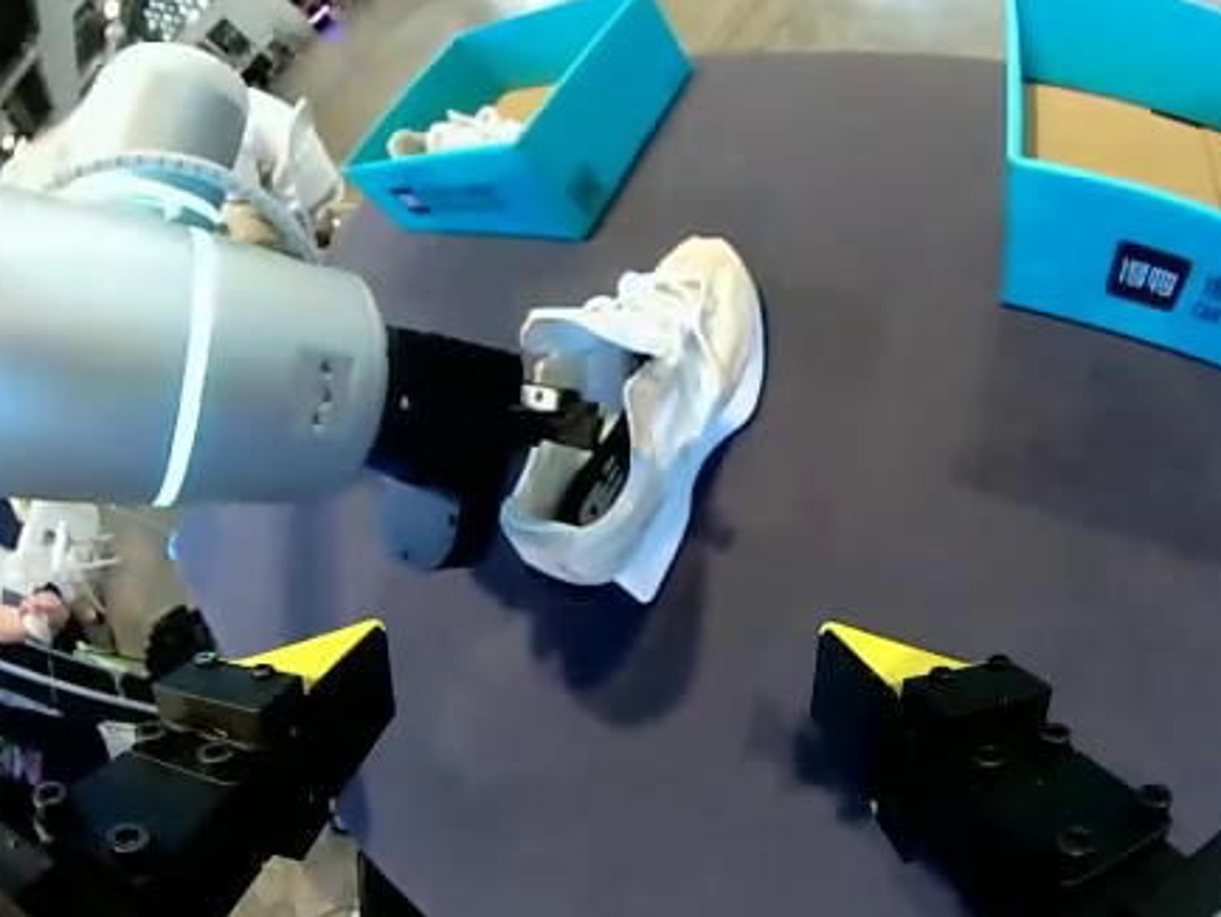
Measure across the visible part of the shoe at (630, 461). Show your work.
Real span ≈ 21.1 cm
Endpoints: (617, 580), (651, 273)
Span in the image = sqrt((651 - 617)^2 + (580 - 273)^2) = 309 px
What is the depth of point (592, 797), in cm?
35.6
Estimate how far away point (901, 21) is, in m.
1.69
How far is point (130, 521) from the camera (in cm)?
313.5
